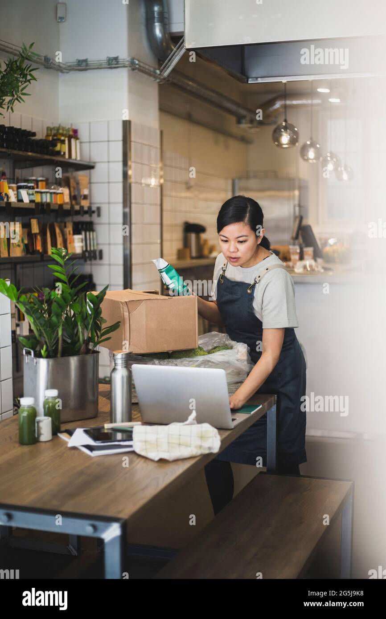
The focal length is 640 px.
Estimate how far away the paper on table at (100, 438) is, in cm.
181.3
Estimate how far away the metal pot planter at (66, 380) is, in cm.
200.0
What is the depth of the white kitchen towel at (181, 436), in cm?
169.5
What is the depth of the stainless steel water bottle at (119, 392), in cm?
194.1
